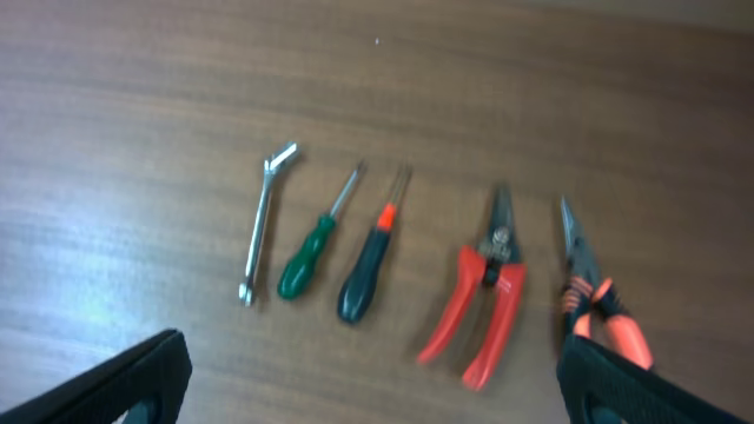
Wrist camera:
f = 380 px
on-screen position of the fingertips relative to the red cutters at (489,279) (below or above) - below
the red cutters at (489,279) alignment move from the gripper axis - 8.6 centimeters right and 9.4 centimeters down
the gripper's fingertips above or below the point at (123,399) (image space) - above
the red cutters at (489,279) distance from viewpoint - 28.5 centimeters
